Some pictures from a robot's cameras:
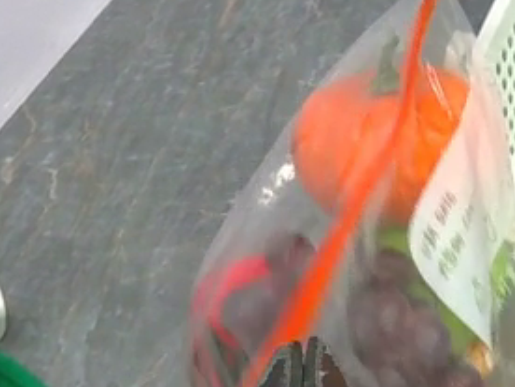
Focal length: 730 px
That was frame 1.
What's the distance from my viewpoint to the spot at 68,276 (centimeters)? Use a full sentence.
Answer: The spot at 68,276 sits 56.0 cm from the camera.
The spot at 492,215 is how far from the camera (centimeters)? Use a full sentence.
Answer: In this image, the depth of the spot at 492,215 is roughly 28.4 cm.
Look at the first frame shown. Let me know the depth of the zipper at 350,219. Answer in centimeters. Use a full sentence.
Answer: The scene depth at the zipper at 350,219 is 23.8 cm.
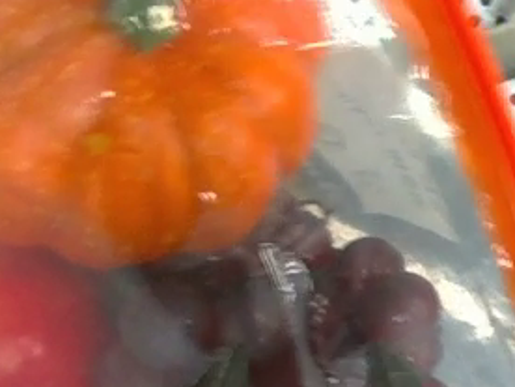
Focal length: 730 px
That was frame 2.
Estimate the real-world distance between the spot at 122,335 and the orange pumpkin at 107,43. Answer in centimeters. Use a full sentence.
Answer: From the spot at 122,335 to the orange pumpkin at 107,43 it is 5.8 cm.
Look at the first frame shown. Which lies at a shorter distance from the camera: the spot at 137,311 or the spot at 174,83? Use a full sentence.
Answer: Of the spot at 137,311 and the spot at 174,83, the camera is closer to the spot at 137,311.
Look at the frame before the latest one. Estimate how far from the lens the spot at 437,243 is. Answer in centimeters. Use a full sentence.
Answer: The estimated depth of the spot at 437,243 from the camera is 25.8 cm.
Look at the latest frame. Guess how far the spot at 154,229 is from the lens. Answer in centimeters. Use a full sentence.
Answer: The spot at 154,229 lies at roughly 13.8 cm from the camera.
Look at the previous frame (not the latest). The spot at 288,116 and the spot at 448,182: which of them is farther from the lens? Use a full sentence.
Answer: Checking the spot at 288,116 against the spot at 448,182, the farther from the camera turns out to be the spot at 288,116.
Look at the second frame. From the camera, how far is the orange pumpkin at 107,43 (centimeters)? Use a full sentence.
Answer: The depth of the orange pumpkin at 107,43 is 13.6 cm.
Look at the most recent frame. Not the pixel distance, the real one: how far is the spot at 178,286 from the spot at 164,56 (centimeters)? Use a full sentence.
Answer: Measured in 3D, the distance from the spot at 178,286 to the spot at 164,56 is 4.5 cm.
